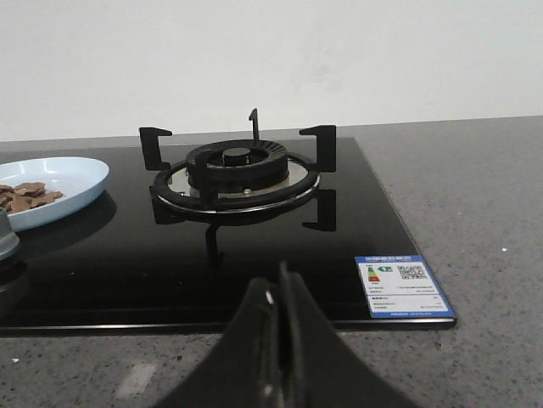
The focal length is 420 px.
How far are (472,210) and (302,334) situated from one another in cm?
34.6

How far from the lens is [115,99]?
716mm

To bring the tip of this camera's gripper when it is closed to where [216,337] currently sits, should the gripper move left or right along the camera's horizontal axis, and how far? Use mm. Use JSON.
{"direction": "left", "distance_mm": 33}

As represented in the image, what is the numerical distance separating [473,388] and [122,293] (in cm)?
21.0

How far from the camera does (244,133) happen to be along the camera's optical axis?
2.336 ft

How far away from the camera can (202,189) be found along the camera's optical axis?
398 millimetres

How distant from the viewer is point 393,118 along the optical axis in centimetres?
71.1

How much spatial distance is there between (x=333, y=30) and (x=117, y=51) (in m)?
0.350

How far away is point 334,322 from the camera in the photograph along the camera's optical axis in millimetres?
238

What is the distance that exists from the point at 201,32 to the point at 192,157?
12.20 inches

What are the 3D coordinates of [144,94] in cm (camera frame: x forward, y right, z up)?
(71.1, -21.0, 16.8)

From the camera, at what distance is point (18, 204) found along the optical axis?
39.9 centimetres

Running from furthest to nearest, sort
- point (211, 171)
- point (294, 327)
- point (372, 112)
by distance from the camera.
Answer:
point (372, 112), point (211, 171), point (294, 327)

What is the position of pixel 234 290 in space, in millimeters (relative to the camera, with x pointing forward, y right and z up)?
(271, -22, -62)

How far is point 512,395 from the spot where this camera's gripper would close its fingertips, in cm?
14.7

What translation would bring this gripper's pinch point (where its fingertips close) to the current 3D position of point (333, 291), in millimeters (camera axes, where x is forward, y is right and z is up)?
(146, 37, -29)

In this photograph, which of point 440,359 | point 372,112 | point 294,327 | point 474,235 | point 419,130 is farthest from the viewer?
point 372,112

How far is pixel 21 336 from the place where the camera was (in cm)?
25.3

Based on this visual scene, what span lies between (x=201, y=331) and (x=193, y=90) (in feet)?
1.750

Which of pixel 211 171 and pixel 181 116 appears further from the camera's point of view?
pixel 181 116

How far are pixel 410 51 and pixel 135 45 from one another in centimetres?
44.0

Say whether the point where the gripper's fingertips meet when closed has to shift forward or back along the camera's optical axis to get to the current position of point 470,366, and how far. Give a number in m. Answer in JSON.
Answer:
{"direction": "forward", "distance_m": 0.094}

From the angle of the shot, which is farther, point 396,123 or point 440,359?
point 396,123

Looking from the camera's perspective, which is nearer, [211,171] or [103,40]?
[211,171]

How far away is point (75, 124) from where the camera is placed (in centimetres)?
73.6

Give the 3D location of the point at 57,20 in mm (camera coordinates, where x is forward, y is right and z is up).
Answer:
(669, -336, 275)

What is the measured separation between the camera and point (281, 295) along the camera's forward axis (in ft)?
0.326
